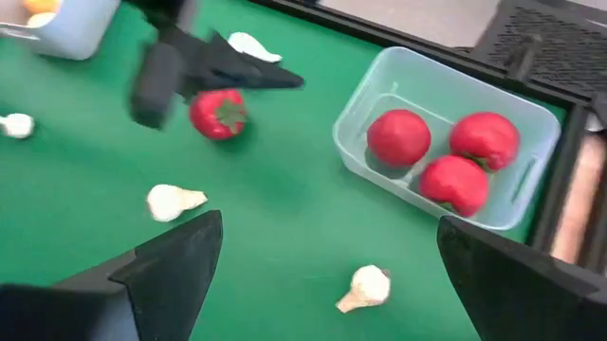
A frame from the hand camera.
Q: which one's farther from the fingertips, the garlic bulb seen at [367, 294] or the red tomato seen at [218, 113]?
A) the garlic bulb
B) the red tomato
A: B
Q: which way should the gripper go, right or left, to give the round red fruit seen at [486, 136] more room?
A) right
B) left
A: B
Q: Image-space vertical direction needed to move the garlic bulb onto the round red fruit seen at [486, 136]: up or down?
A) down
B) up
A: B
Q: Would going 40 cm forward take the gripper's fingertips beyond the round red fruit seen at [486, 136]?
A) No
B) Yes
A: B
